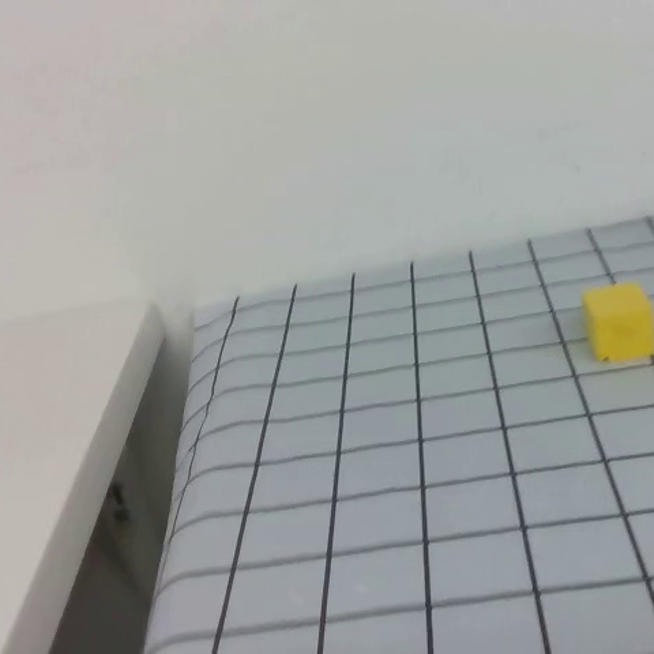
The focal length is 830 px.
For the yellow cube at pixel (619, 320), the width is 4.0 cm.
